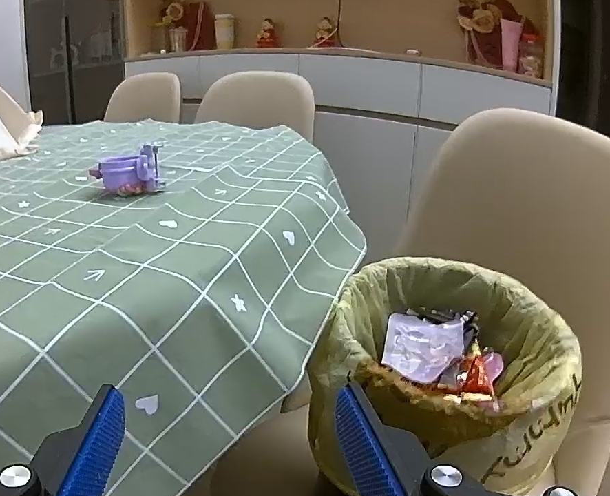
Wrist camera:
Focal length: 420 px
### Please verify whether the lens is less than 50 cm from point (208, 402).
yes

### How far off is point (129, 104) from whoever took this picture (centimeters)?
144.1

### farther from camera: point (2, 105) than point (337, 58)?
no

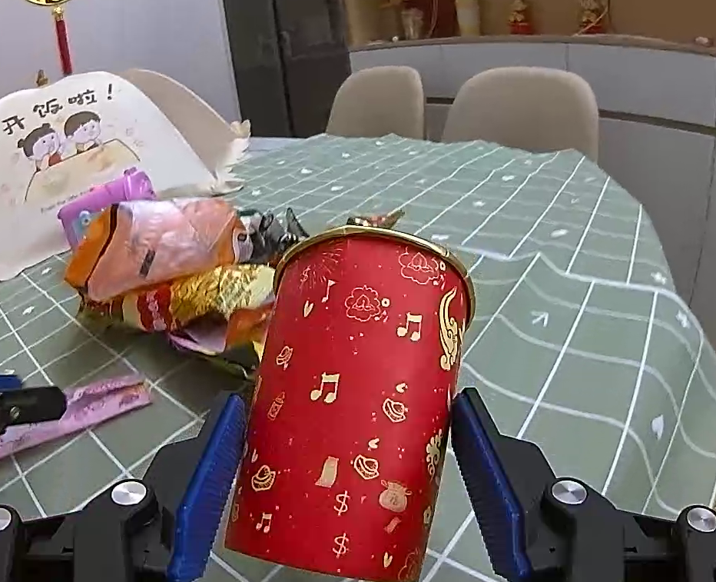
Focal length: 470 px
### Please verify whether the lens is less than 31 cm from point (637, 207).
no

### How far off is point (299, 15) from whoever took this picture (centimeters)?
170.0

### farther from camera: point (614, 24) than point (167, 232)?
yes

